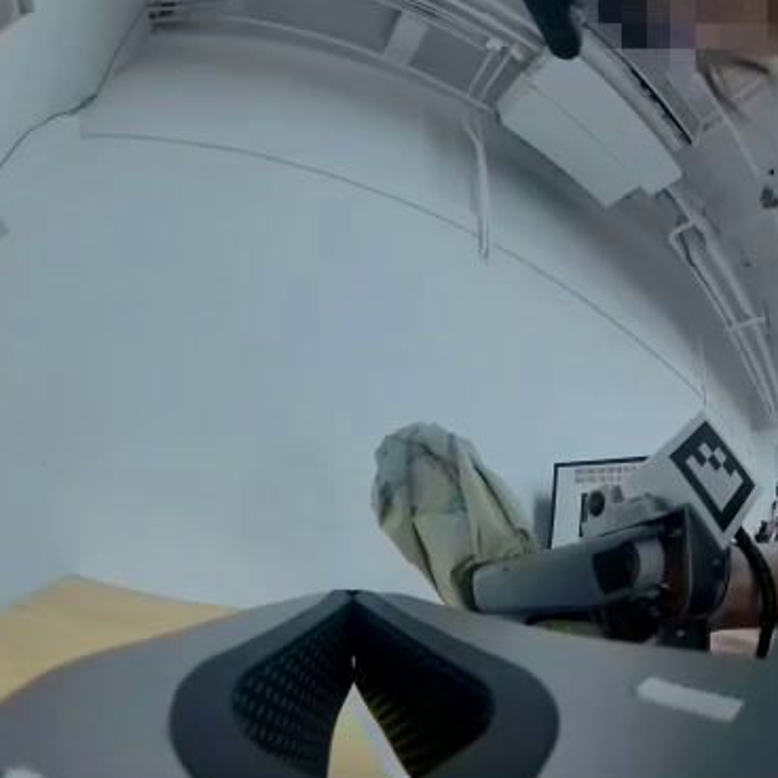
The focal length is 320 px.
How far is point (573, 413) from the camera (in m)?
1.13
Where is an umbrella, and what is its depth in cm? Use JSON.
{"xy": [447, 508], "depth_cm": 17.5}
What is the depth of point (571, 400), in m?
1.14
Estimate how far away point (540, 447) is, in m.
1.04
